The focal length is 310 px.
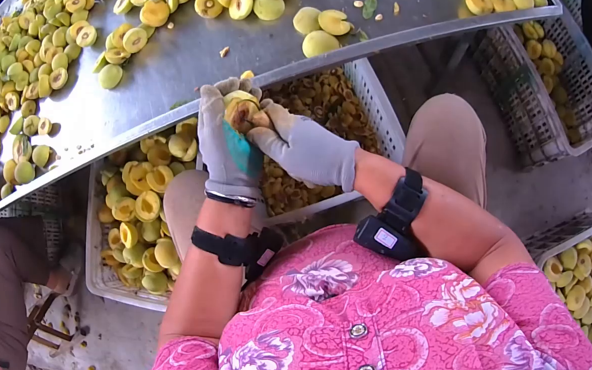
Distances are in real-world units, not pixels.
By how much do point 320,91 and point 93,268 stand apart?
799mm

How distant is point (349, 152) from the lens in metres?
0.33

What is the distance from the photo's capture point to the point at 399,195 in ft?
1.04

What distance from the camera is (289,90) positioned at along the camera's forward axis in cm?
87.5

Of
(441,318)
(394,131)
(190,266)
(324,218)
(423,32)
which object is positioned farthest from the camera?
(324,218)

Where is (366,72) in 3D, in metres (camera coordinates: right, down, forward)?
(0.159, -0.243, 0.633)

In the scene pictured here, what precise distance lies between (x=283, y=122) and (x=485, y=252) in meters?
0.28

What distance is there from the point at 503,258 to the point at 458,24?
0.38 meters

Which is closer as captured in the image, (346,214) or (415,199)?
(415,199)

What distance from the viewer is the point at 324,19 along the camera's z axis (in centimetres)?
48.3

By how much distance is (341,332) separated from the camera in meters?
0.23

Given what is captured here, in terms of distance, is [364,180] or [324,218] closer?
[364,180]

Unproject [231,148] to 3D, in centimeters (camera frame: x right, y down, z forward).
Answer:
(-7.3, -4.2, 34.5)

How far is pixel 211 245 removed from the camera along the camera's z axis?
1.144ft

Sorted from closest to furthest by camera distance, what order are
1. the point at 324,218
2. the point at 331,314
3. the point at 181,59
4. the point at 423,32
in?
the point at 331,314 < the point at 423,32 < the point at 181,59 < the point at 324,218

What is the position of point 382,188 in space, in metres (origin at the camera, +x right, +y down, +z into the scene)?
(0.095, 0.004, 0.331)

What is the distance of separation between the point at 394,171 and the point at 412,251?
0.09 m

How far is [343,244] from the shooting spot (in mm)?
361

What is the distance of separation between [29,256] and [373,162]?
1.05 metres

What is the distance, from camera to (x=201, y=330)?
1.054 feet

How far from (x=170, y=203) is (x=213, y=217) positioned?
0.640 feet

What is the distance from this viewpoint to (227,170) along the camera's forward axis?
34.7 cm

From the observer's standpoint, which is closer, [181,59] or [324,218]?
[181,59]
